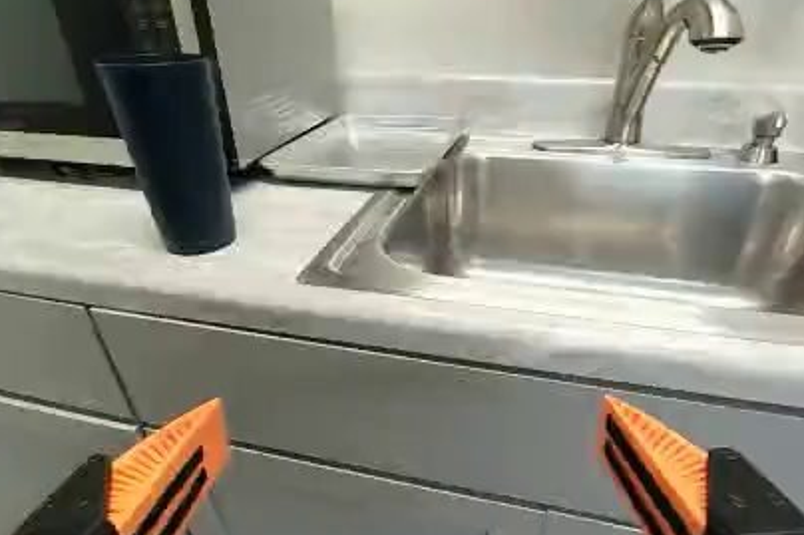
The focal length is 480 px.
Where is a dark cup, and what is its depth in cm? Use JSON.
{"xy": [162, 98], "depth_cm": 38.0}
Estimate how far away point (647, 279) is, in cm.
75.8
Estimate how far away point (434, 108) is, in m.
0.852
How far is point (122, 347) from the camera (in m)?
0.469
